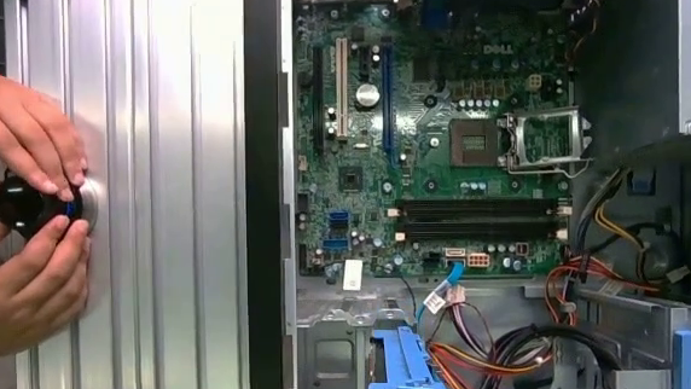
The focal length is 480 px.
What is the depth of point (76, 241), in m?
0.42
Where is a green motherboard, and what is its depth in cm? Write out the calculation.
Position in the image: (407, 190)
Endpoints: (432, 30), (434, 275)
Apparent span = √((434 − 432)² + (275 − 30)²) = 245 px
Physical span ≈ 22.0 cm
Depth = focal length × physical span ÷ apparent span = 480 × 22.0 ÷ 245 = 43.1 cm
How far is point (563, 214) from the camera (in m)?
0.41
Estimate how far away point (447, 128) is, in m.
0.43
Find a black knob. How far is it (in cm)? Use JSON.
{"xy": [24, 208], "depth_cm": 39.9}
